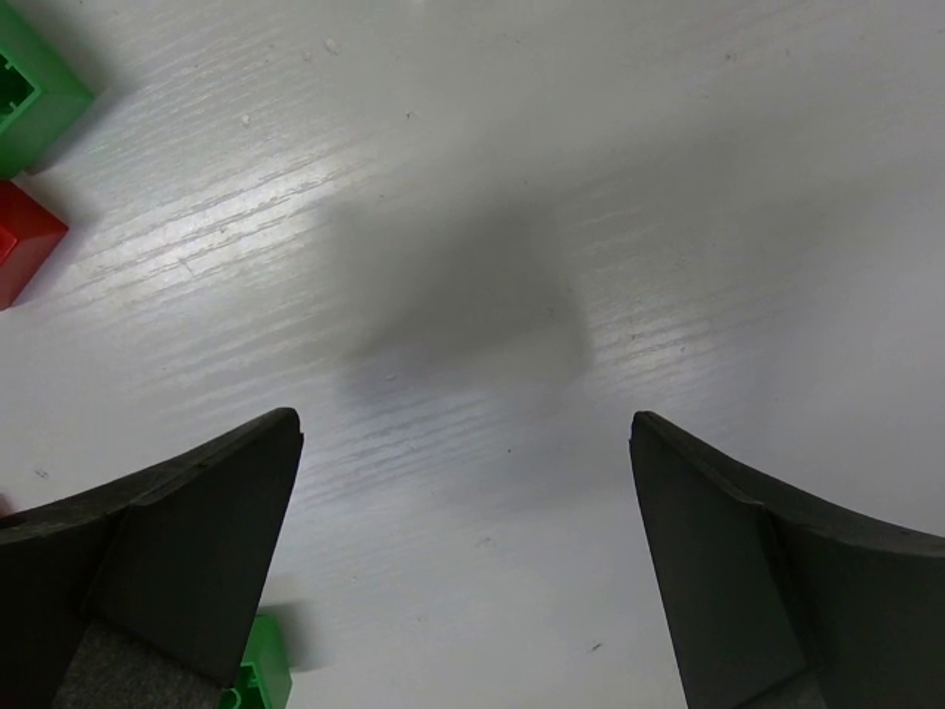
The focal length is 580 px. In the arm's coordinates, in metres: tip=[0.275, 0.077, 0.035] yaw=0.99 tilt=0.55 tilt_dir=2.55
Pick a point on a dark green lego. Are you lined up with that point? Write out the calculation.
Dark green lego: at (45, 96)
Spot straight below the gripper: (466, 386)
Offset right in the picture: about -0.091 m
Offset up in the picture: about 0.078 m
Picture right, in the arm's axes = (cos(yaw), sin(yaw)) = (cos(0.99), sin(0.99)) = (0.549, 0.836)
Picture up, in the arm's axes = (-sin(yaw), cos(yaw)) = (-0.836, 0.549)
Move = offset right * picture right + offset up * picture up = -0.091 * (0.549, 0.836) + 0.078 * (-0.836, 0.549) = (-0.115, -0.033) m
New position = tip + move = (0.275, 0.077) + (-0.115, -0.033) = (0.160, 0.044) m
Length of the move = sqrt((-0.115)^2 + (-0.033)^2) = 0.120 m
Lined up (within 0.02 m)? 0.120 >= 0.02, so no
